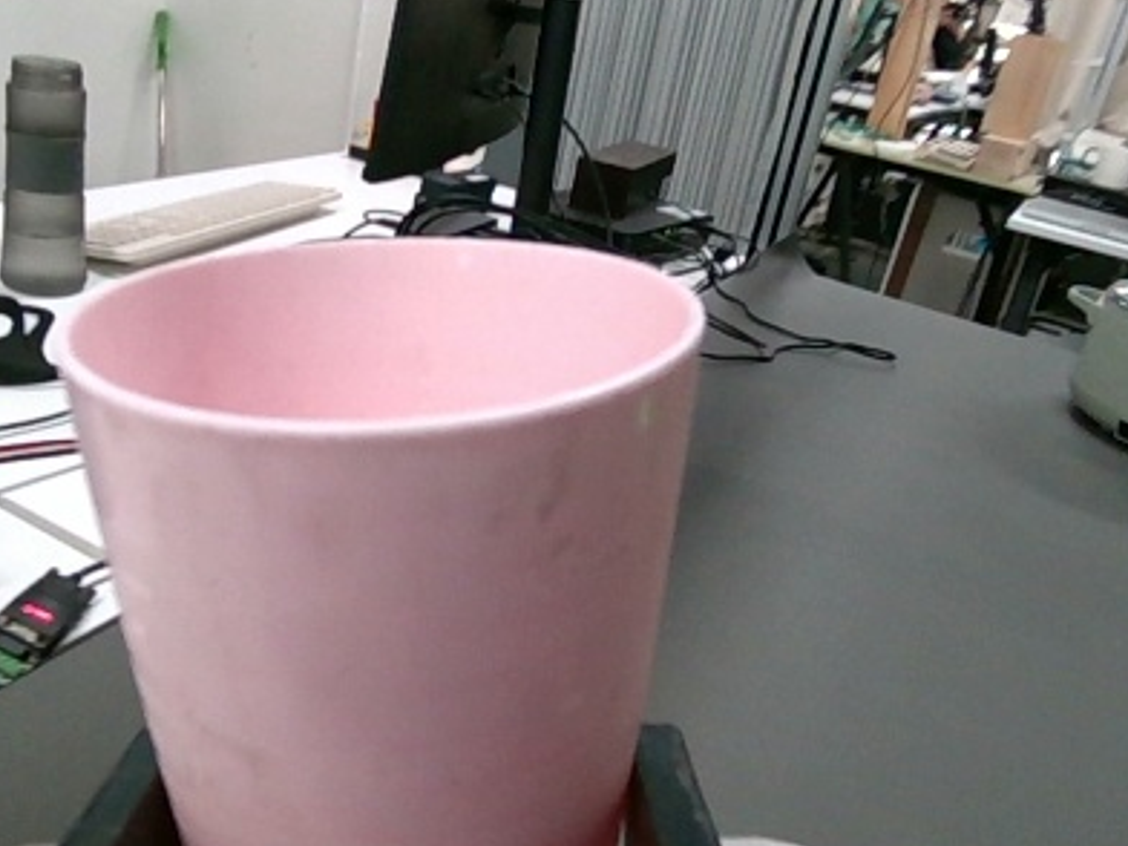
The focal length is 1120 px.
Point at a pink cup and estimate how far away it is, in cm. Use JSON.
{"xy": [387, 464], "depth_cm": 9.1}
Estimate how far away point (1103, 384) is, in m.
1.152
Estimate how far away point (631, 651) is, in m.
0.118
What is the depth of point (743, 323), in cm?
129.5
